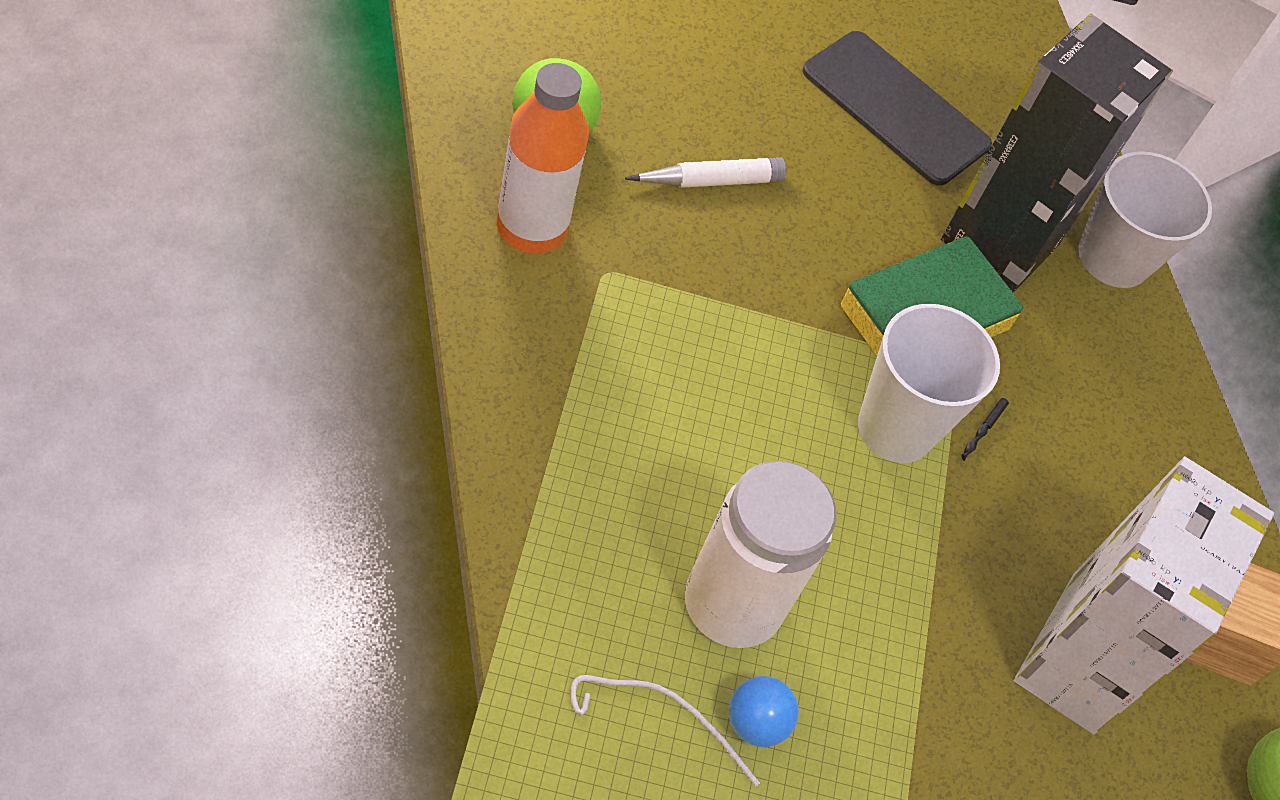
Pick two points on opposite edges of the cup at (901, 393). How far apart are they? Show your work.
Physical span ≈ 11.1 cm
Edge pixels: (861, 434), (974, 321)
Span in the image = sqrt((974 - 861)^2 + (434 - 321)^2) = 160 px
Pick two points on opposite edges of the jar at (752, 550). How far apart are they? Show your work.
Physical span ≈ 6.4 cm
Edge pixels: (713, 526), (806, 583)
Span in the image = sqrt((806 - 713)^2 + (583 - 526)^2) = 109 px
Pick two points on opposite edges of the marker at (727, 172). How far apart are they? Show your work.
Physical span ≈ 12.5 cm
Edge pixels: (625, 178), (785, 169)
Span in the image = sqrt((785 - 625)^2 + (178 - 169)^2) = 160 px
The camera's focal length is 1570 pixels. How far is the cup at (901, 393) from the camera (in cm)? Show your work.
Depth = focal length * physical span / span in the image = 1570 * 11.1 / 160 = 108.9 cm
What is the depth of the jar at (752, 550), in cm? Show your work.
Depth = focal length * physical span / span in the image = 1570 * 6.4 / 109 = 92.2 cm
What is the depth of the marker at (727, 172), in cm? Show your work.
Depth = focal length * physical span / span in the image = 1570 * 12.5 / 160 = 122.7 cm
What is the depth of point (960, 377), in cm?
108.0
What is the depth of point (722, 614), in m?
0.968
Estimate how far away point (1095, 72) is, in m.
1.055
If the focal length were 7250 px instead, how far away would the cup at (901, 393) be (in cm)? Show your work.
Depth = focal length * physical span / span in the image = 7250 * 11.1 / 160 = 503.0 cm
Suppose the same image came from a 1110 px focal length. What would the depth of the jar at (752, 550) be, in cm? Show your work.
Depth = focal length * physical span / span in the image = 1110 * 6.4 / 109 = 65.2 cm
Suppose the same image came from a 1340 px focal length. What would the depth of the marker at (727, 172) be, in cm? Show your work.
Depth = focal length * physical span / span in the image = 1340 * 12.5 / 160 = 104.7 cm
